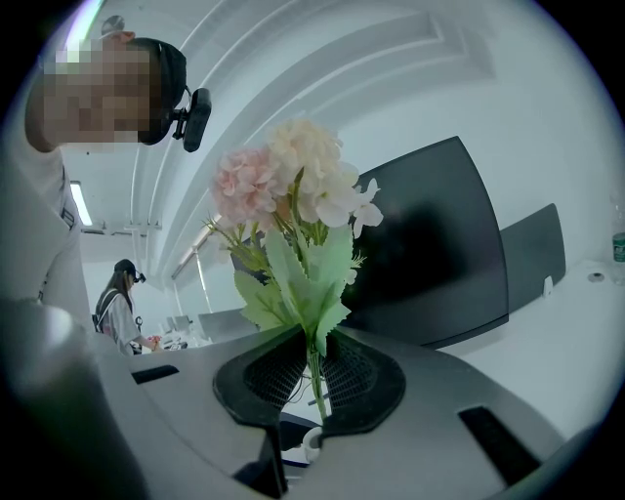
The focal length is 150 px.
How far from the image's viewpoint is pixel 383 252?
9.57 inches

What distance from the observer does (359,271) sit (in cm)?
26.4

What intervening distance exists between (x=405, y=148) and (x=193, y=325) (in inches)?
63.66

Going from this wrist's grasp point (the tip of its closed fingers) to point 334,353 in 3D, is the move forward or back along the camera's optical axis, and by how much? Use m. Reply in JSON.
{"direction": "back", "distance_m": 0.027}

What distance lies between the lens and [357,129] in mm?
444

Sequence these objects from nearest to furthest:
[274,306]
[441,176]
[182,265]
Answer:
[274,306], [441,176], [182,265]

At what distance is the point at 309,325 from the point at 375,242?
7.87 inches

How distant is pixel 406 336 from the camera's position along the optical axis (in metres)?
0.235

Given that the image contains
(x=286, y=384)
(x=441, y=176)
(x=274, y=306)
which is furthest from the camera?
(x=441, y=176)

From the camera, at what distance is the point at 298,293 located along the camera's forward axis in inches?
3.66

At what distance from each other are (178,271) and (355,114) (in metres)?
2.959

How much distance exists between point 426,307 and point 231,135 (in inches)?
44.68

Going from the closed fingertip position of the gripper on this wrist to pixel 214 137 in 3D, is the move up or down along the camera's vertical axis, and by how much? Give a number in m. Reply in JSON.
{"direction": "up", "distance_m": 0.728}

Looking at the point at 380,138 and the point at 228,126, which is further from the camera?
the point at 228,126

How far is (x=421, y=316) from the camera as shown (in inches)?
8.74

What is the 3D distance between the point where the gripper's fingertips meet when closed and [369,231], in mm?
197

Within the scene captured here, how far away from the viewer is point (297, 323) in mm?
96

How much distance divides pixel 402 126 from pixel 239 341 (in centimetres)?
65.7

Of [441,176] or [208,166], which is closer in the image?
[441,176]

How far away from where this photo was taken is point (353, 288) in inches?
10.72

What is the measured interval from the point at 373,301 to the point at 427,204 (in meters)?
0.196

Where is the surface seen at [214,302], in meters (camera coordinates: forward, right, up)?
(1.290, -1.007, -0.536)

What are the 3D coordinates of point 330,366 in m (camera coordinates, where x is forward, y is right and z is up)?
(0.084, 0.012, -0.079)

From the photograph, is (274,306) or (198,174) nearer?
(274,306)

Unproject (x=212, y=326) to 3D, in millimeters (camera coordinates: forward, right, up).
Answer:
(827, -692, -529)

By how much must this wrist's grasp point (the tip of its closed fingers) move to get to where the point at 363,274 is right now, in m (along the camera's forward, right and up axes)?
(0.155, 0.099, 0.006)

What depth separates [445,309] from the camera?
0.202m
